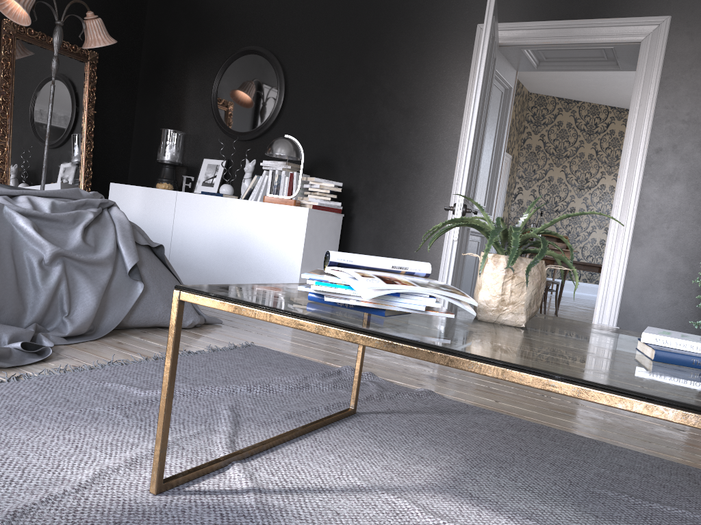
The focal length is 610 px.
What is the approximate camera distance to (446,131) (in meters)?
5.01

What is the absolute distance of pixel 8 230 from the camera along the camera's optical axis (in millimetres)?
3016

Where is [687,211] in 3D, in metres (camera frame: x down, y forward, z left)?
(-0.43, 4.15, -2.31)

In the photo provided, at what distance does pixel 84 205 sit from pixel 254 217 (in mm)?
1756

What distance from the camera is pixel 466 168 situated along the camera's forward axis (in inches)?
152

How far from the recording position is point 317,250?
201 inches

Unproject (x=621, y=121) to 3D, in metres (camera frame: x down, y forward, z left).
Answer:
(-3.08, 12.18, -5.45)

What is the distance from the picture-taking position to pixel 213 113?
6202mm

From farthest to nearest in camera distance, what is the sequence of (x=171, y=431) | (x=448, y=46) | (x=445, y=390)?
(x=448, y=46)
(x=445, y=390)
(x=171, y=431)

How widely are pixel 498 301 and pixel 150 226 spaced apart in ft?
15.5

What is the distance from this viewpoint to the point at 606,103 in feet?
39.3

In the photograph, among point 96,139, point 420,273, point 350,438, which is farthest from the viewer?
point 96,139

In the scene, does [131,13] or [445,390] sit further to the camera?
[131,13]

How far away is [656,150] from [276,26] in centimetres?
362

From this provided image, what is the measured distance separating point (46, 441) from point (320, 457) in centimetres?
85

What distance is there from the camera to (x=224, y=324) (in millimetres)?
4151

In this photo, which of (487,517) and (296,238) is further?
(296,238)

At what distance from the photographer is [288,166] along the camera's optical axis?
5.39m

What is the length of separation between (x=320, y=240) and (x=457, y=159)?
4.29 ft

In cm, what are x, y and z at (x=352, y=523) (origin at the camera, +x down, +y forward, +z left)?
(66, 160, 0)

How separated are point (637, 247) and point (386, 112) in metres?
2.33

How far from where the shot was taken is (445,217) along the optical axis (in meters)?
5.01
